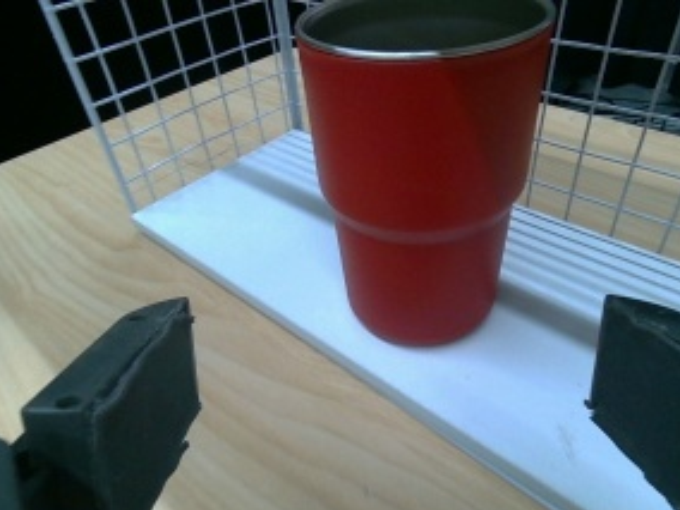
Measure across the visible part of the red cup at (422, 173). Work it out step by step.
Actual span ≈ 7.7 cm
Opposite edges: (317, 173), (525, 173)
Span in the image = 525 − 317 = 208 px
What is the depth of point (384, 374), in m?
0.234
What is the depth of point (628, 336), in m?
0.086
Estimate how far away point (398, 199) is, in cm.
18.2
